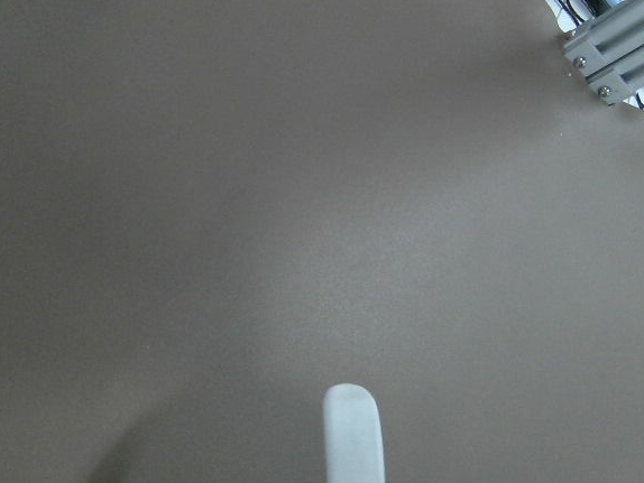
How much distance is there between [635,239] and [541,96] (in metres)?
0.14

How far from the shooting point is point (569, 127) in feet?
1.37

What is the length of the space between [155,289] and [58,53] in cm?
11.6

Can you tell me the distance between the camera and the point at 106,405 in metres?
0.20

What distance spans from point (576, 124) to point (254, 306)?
32.3 centimetres

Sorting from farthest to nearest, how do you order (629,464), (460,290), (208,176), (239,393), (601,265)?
(601,265)
(629,464)
(460,290)
(208,176)
(239,393)

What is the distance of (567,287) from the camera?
14.03 inches

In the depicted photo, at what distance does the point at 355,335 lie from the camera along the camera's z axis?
26.5cm

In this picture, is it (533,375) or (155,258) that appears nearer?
(155,258)

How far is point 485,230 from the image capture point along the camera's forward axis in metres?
0.34

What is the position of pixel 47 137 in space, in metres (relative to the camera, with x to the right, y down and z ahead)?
(-0.117, -0.044, 0.222)

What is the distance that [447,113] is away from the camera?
13.80 inches

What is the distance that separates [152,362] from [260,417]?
0.174 ft

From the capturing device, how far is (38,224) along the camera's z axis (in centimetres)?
21.1

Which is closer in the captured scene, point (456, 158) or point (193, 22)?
point (193, 22)

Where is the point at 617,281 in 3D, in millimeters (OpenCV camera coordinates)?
(220, 30, 388)

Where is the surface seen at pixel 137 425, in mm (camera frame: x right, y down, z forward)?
(-73, 72, 204)

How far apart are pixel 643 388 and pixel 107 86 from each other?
0.39 metres

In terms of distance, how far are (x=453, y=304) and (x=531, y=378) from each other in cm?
6.9

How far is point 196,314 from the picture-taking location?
23.0 centimetres

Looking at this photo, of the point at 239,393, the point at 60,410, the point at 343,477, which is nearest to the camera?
the point at 343,477

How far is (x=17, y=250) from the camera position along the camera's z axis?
20.4 centimetres

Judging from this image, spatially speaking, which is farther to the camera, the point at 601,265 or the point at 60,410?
the point at 601,265
